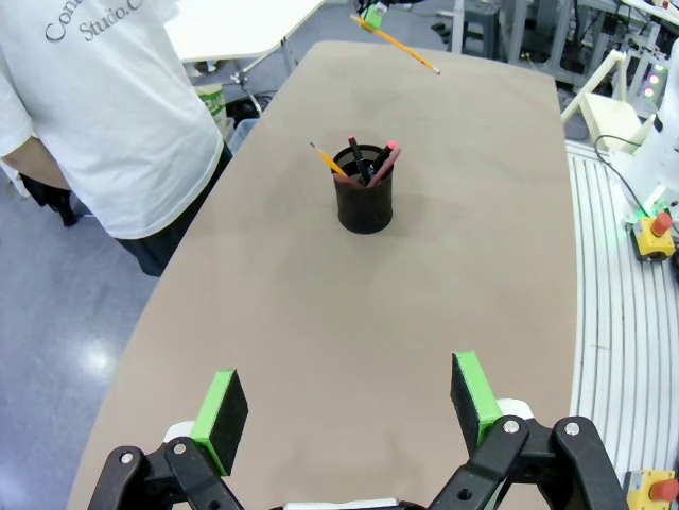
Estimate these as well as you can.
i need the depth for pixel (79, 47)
16.4 inches
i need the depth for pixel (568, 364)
16.9 inches
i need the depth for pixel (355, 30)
109.0 inches
